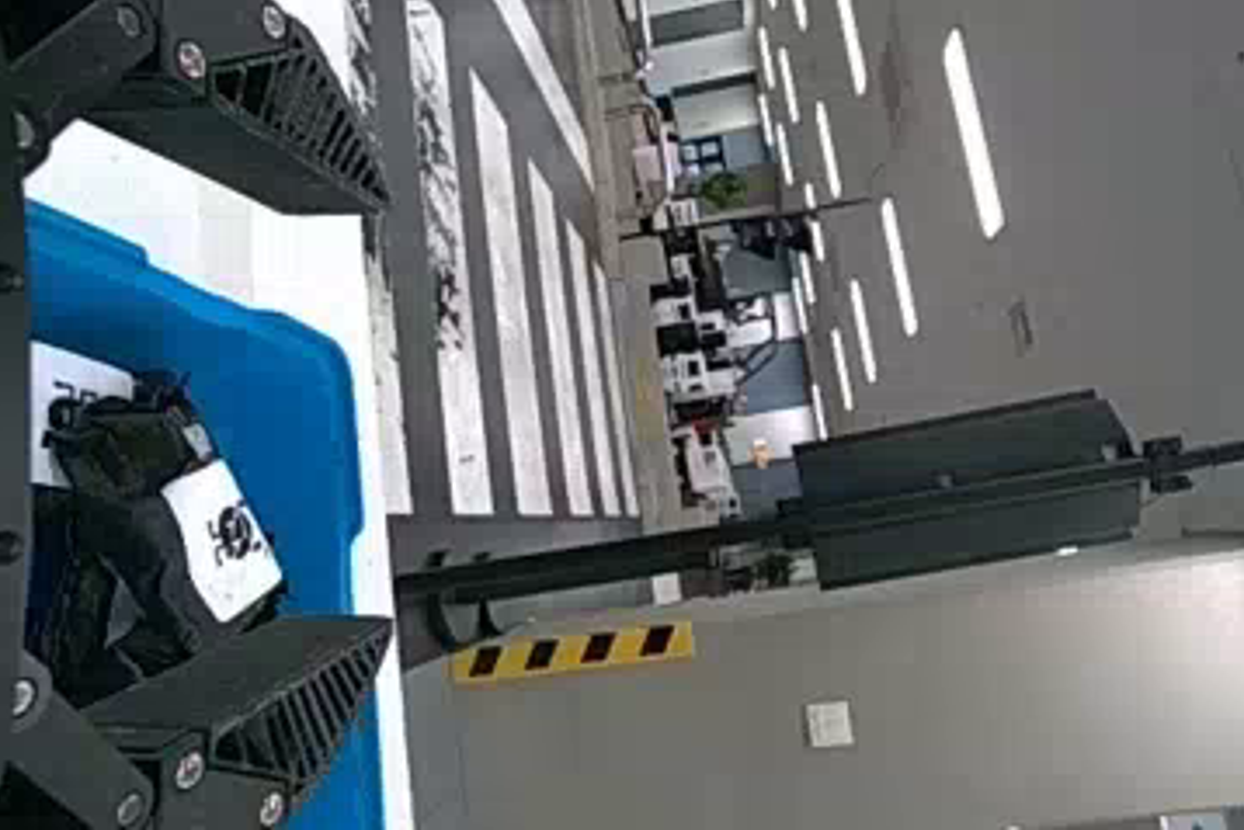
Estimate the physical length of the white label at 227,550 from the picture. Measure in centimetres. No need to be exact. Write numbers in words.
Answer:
six centimetres
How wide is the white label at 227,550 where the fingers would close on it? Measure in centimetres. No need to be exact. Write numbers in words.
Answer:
four centimetres
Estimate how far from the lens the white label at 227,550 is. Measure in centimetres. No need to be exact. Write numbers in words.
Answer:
thirty-four centimetres
